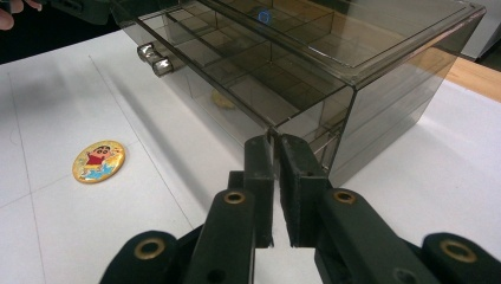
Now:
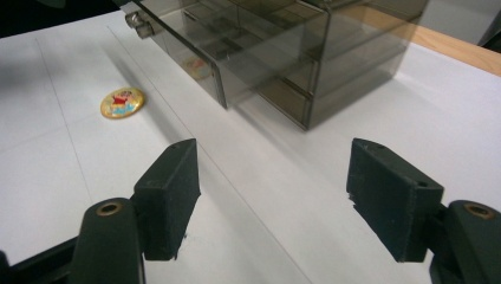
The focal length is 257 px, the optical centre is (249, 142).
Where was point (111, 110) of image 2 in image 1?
[85, 173]
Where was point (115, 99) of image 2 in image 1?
[90, 158]
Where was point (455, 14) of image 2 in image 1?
hidden
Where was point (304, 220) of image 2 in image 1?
out of view
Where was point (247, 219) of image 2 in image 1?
out of view
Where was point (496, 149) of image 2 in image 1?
out of view
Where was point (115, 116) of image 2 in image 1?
[89, 181]
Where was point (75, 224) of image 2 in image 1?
out of view
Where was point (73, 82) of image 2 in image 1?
[45, 131]
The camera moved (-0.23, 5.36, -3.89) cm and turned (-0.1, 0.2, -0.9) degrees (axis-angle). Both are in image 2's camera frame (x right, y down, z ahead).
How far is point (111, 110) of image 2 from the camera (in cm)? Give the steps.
In image 1: (85, 173)
Lens distortion: small
Without the rotation = (85, 173) rotated by (0.1, -0.2, 0.9) degrees = (83, 170)
Parallax in y = 170 − 110 = 60 px
Pixels from centre = 170 − 142 = 28 px
Depth = (focal length × move down − pixels from centre × move ahead) / parallax = (257 × 5.36 − 28 × (-3.89)) / 60 = (1377.52 − (-108.92)) / 60 = 1486.44 / 60 = 24.8 cm
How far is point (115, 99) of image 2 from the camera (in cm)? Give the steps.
In image 1: (90, 158)
Lens distortion: small
Without the rotation = (90, 158) rotated by (0.1, -0.2, 0.9) degrees = (89, 155)
Parallax in y = 155 − 99 = 56 px
Pixels from centre = 155 − 142 = 13 px
Depth = (focal length × move down − pixels from centre × move ahead) / parallax = (257 × 5.36 − 13 × (-3.89)) / 56 = (1377.52 − (-50.57)) / 56 = 1428.09 / 56 = 25.5 cm
